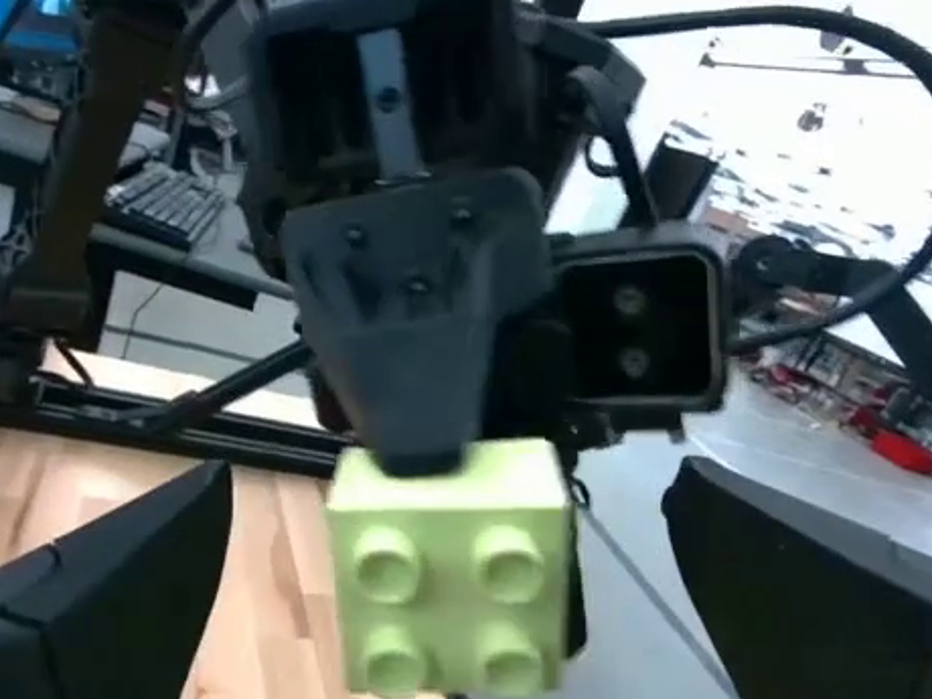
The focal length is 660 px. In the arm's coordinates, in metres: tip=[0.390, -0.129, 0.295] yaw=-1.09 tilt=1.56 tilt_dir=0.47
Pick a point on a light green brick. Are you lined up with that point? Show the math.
Light green brick: pixel (452, 546)
Where the gripper would land if it went straight down: (449, 485)
Offset right in the image ≈ -0.002 m
Offset up in the image ≈ -0.018 m
Image right, in the arm's axes = (cos(yaw), sin(yaw)) = (cos(-1.09), sin(-1.09)) = (0.462, -0.887)
Image up, in the arm's axes = (-sin(yaw), cos(yaw)) = (0.887, 0.462)
Move = offset right · image right + offset up · image up = -0.002 · (0.462, -0.887) + (-0.018) · (0.887, 0.462) = (-0.017, -0.007) m
New position = tip + move = (0.390, -0.129) + (-0.017, -0.007) = (0.373, -0.136) m
Length of the move = √((-0.017)² + (-0.007)²) = 0.018 m
Lined up (within 0.02 m)? 0.018 < 0.02, so yes
